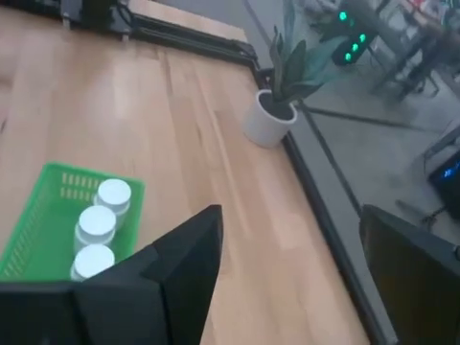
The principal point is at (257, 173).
Output the position of the bottle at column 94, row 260 minus the position of the fingertips, along camera axes x forward, y left, z up, in cm.
[19.7, 17.0, -6.8]
